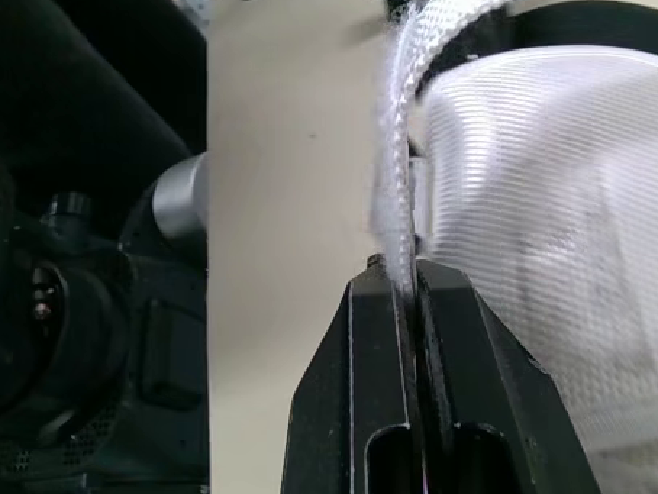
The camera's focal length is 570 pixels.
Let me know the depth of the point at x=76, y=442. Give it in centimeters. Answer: 29.1 cm
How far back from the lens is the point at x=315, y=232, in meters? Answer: 0.204 m
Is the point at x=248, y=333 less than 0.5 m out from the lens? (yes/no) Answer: yes
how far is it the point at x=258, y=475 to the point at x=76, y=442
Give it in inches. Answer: 6.2 in
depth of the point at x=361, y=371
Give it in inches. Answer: 2.7 in
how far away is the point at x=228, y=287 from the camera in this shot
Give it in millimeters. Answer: 212 mm
